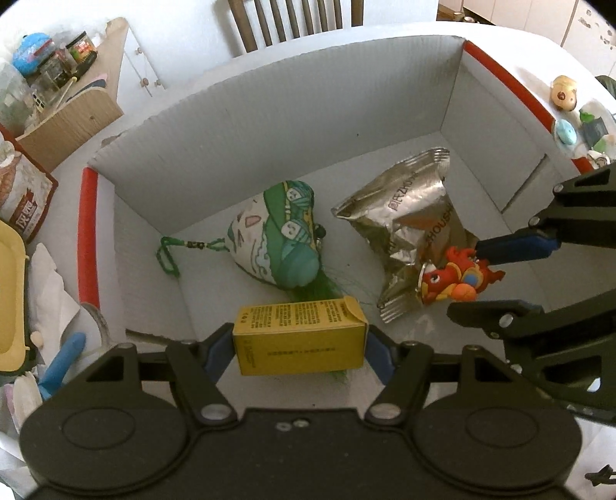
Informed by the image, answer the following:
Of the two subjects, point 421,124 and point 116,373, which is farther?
point 421,124

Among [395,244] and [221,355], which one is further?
[395,244]

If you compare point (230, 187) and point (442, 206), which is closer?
point (442, 206)

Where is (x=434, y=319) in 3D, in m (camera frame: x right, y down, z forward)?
(0.091, 0.039, 0.182)

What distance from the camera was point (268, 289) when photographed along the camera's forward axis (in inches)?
8.03

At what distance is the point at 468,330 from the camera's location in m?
0.176

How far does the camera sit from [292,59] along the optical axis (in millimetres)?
136

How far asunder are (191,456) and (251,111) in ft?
0.573

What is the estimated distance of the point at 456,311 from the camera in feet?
0.460

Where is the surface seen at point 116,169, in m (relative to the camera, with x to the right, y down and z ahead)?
(-0.117, -0.059, 0.146)

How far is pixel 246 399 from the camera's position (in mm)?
179

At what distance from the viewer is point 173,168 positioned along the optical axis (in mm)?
169

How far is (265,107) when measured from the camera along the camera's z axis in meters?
0.160

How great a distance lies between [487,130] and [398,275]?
0.140 meters

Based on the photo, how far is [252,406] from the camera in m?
0.177

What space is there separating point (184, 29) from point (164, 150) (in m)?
0.909

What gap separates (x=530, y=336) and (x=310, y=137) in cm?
18.4

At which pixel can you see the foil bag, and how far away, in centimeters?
(412,230), 16.0 centimeters
